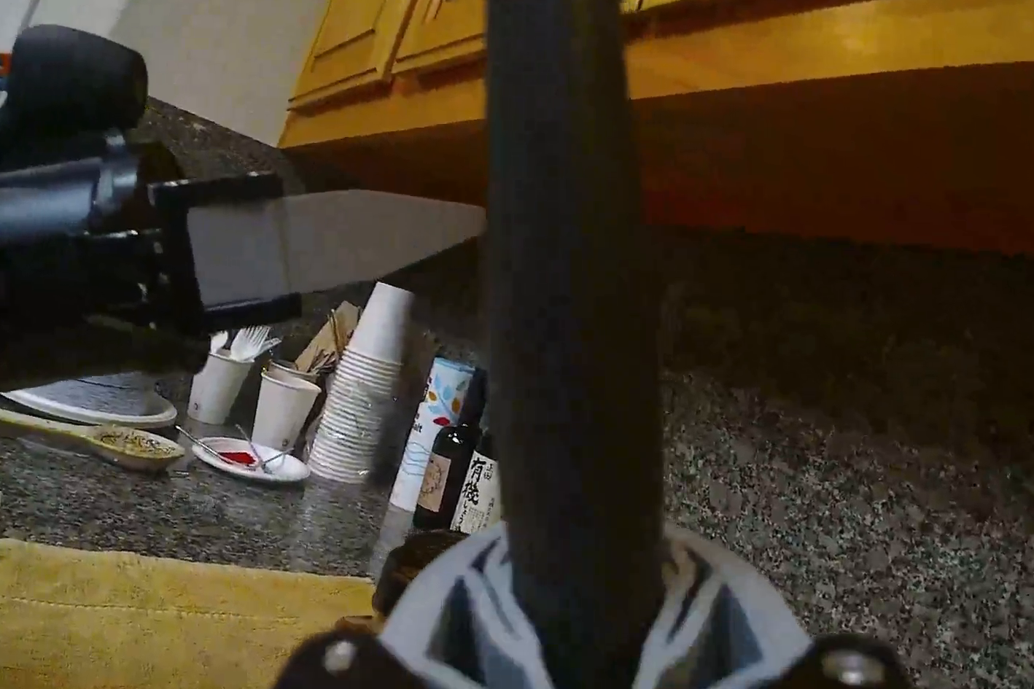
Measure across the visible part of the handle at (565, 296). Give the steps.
Actual span ≈ 1.9 cm
Edge pixels: (487, 300), (651, 292)
Span in pixels = √((651 − 487)² + (300 − 292)²) = 164 px
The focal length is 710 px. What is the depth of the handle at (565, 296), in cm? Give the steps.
Distance = focal length × actual span / span in pixels = 710 × 1.9 / 164 = 8.2 cm
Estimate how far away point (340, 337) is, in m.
1.142
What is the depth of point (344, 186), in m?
1.260
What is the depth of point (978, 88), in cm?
32.9
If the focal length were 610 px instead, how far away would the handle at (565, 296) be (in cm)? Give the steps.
Distance = focal length × actual span / span in pixels = 610 × 1.9 / 164 = 7.1 cm
